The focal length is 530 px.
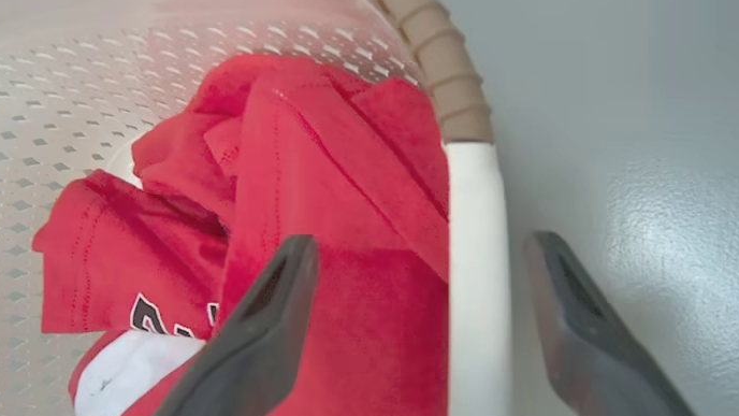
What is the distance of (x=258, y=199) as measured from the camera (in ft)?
0.495

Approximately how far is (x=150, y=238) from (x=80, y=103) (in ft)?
0.248

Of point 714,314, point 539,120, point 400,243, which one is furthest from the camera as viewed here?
point 539,120

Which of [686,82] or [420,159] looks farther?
[686,82]

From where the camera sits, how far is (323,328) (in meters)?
0.136

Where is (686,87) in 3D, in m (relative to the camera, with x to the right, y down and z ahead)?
(0.125, -0.047, 0.199)

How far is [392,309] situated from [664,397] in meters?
0.077

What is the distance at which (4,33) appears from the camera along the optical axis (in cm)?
20.8

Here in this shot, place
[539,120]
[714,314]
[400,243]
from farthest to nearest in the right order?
[539,120] → [714,314] → [400,243]

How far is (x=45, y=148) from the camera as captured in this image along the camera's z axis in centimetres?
25.1

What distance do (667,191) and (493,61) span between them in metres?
0.091

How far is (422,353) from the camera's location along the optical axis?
0.456 feet

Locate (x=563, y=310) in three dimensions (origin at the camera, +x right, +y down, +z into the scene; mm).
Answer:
(32, 17, 85)

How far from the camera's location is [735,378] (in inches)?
7.42

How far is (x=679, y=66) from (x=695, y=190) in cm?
5.0

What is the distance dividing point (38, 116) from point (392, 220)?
0.640 feet

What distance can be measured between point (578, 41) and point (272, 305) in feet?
0.610

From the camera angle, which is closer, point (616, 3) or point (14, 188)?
point (616, 3)

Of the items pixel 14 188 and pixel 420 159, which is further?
pixel 14 188

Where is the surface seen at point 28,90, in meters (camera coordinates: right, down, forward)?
(-0.147, -0.051, 0.233)

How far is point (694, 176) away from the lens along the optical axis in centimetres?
19.7

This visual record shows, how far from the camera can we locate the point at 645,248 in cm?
20.3

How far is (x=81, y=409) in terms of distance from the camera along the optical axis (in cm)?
22.9
